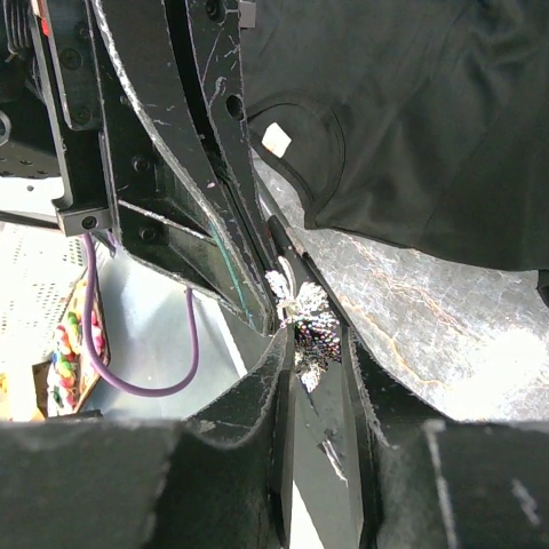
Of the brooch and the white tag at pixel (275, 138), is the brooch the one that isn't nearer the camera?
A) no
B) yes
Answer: A)
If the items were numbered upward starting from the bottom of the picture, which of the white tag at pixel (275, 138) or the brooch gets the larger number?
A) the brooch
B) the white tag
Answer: B)
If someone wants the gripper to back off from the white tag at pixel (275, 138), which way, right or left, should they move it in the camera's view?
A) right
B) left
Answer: A)
